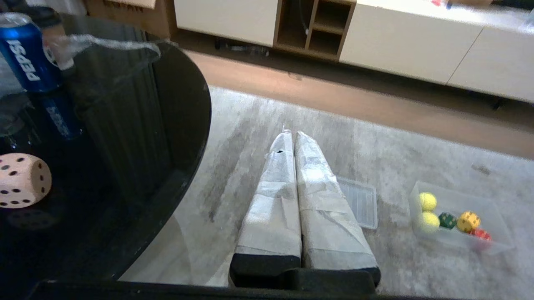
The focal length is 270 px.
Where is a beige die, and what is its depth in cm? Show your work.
Location: (23, 180)
Opposite edges: (26, 153), (26, 207)
Span in pixels = 207 - 153 = 54 px
Actual span ≈ 6.3 cm
Distance = focal length * actual span / span in pixels = 270 * 6.3 / 54 = 31.5 cm
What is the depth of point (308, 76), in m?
1.522
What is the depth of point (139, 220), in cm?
32.7
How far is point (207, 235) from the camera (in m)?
0.779
